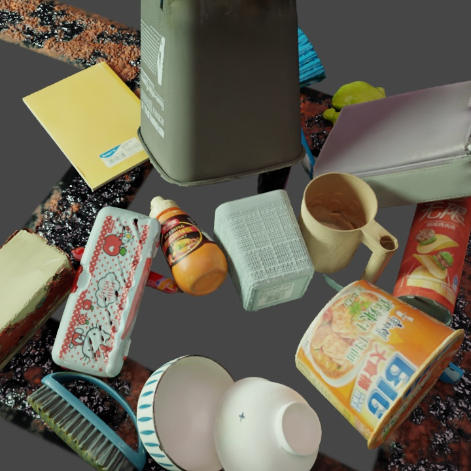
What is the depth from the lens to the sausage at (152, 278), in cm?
74.2
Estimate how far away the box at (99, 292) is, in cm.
69.8
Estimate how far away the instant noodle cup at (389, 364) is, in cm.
62.1
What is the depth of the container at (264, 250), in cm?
71.5
